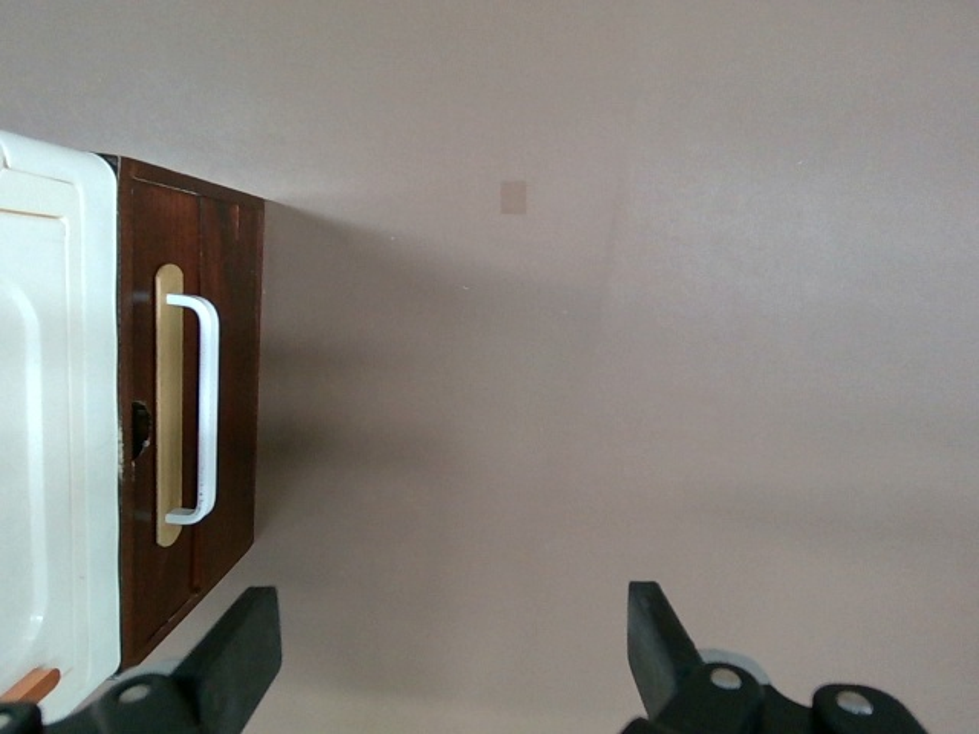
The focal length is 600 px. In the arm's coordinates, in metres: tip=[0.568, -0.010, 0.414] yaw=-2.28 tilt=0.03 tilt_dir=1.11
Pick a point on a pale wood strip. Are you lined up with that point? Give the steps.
Pale wood strip: at (169, 405)
Going straight down, the gripper lands at: (492, 354)
Error right in the picture ≈ -0.226 m
Error up in the picture ≈ -0.012 m
Picture right, in the arm's axes = (cos(yaw), sin(yaw)) = (cos(-2.28), sin(-2.28)) = (-0.651, -0.759)
Picture up, in the arm's axes = (-sin(yaw), cos(yaw)) = (0.759, -0.651)
Move = error right · picture right + error up · picture up = -0.226 · (-0.651, -0.759) + (-0.012) · (0.759, -0.651) = (0.138, 0.179) m
Target = tip + move = (0.568, -0.010) + (0.138, 0.179) = (0.706, 0.169) m
Distance to move = √(0.138² + 0.179²) = 0.226 m
Lined up (within 0.02 m)? 0.226 ≥ 0.02, so no
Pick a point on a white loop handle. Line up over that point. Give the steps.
White loop handle: at (205, 412)
Going straight down, the gripper lands at: (492, 354)
Error right in the picture ≈ -0.203 m
Error up in the picture ≈ -0.018 m
Picture right, in the arm's axes = (cos(yaw), sin(yaw)) = (cos(-2.28), sin(-2.28)) = (-0.651, -0.759)
Picture up, in the arm's axes = (-sin(yaw), cos(yaw)) = (0.759, -0.651)
Move = error right · picture right + error up · picture up = -0.203 · (-0.651, -0.759) + (-0.018) · (0.759, -0.651) = (0.118, 0.166) m
Target = tip + move = (0.568, -0.010) + (0.118, 0.166) = (0.686, 0.156) m
Distance to move = √(0.118² + 0.166²) = 0.204 m
Lined up already (within 0.02 m)? 0.204 ≥ 0.02, so no
